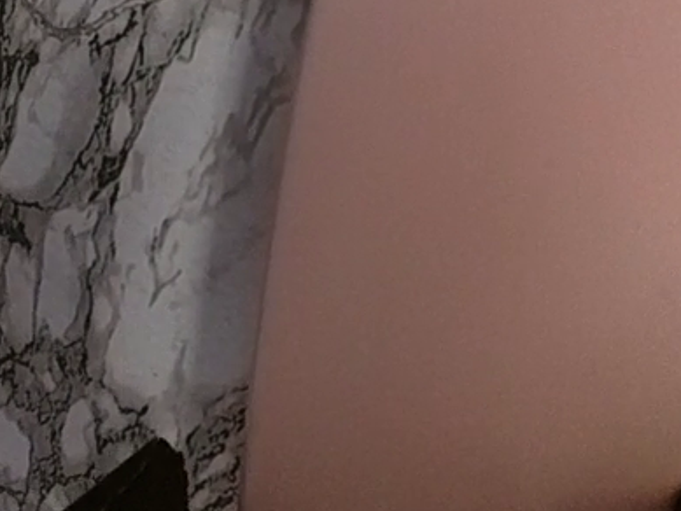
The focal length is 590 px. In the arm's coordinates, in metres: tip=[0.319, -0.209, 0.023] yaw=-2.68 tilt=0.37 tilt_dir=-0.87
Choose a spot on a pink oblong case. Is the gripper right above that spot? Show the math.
Pink oblong case: at (552, 86)
Spot straight below the gripper: (419, 477)
Gap right in the picture ≈ 0.019 m
Gap up in the picture ≈ 0.064 m
Picture right, in the arm's axes = (cos(yaw), sin(yaw)) = (cos(-2.68), sin(-2.68)) = (-0.895, -0.445)
Picture up, in the arm's axes = (-sin(yaw), cos(yaw)) = (0.445, -0.895)
Move = gap right × picture right + gap up × picture up = 0.019 × (-0.895, -0.445) + 0.064 × (0.445, -0.895) = (0.011, -0.066) m
New position = tip + move = (0.319, -0.209) + (0.011, -0.066) = (0.330, -0.275) m
Length of the move = √(0.011² + (-0.066)²) = 0.067 m
Lined up (within 0.02 m)? 0.067 ≥ 0.02, so no
